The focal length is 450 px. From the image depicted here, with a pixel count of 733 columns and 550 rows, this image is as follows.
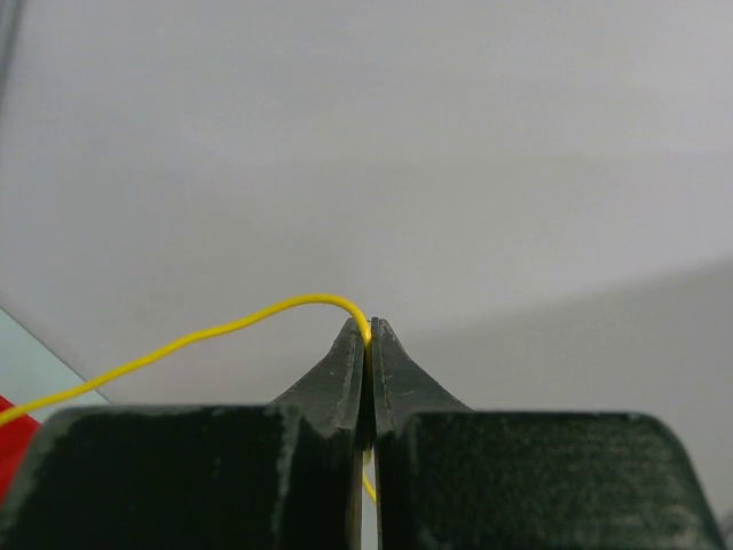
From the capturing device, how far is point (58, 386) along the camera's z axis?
737 millimetres

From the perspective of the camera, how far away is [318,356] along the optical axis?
0.626m

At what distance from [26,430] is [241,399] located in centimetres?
27.2

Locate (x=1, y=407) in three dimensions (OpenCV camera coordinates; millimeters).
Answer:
(-489, 171, 586)

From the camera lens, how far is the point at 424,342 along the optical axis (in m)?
0.576

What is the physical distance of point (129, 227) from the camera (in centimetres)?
68.7

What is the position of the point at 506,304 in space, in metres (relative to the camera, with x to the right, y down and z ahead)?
(0.162, 0.032, 0.537)

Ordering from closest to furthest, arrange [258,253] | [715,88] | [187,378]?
1. [715,88]
2. [258,253]
3. [187,378]

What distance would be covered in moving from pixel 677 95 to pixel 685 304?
21.6 centimetres

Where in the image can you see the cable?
(206, 335)

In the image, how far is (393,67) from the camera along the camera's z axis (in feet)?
1.711

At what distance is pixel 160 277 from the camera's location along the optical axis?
68.5 cm

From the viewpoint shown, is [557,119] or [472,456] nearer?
[472,456]

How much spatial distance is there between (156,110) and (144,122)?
0.027 m

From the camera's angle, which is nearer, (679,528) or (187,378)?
(679,528)

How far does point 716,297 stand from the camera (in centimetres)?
46.9

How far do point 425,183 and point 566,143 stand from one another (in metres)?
0.160

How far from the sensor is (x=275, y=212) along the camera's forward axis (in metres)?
0.606
